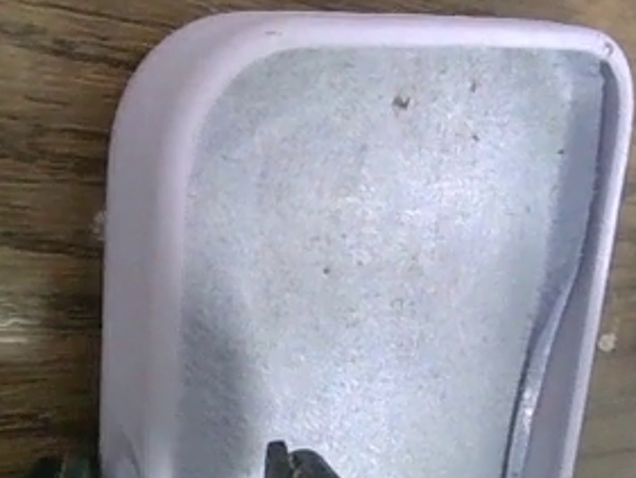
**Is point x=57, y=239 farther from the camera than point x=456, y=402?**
Nope.

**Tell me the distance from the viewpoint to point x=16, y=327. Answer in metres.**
0.088 m.

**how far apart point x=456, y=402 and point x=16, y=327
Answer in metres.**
0.067 m.

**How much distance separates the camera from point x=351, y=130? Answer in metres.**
0.104 m.

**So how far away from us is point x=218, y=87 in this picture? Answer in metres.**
0.085 m.

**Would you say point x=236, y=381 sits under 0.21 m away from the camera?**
Yep.

